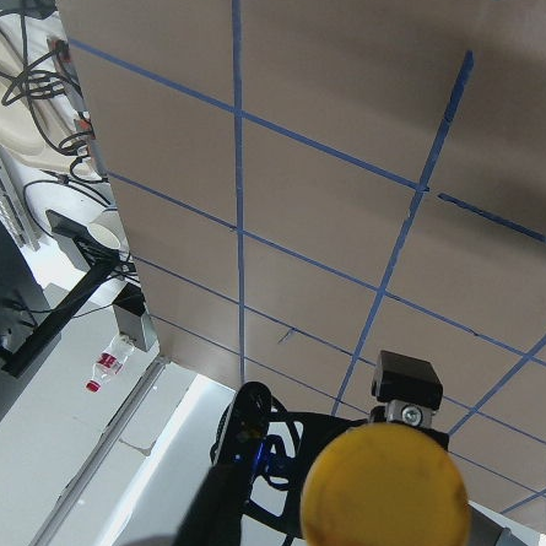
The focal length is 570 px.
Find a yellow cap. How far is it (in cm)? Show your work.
Location: (385, 502)
Edge pixels: (302, 496), (466, 496)
Size in the image = 466 − 302 = 164 px
Real size ≈ 4.6 cm
Distance from the camera = focal length × real size ÷ size in the image = 570 × 4.6 ÷ 164 = 16.0 cm
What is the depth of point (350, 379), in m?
1.161
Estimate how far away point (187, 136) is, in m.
0.761
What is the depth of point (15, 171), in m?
1.171
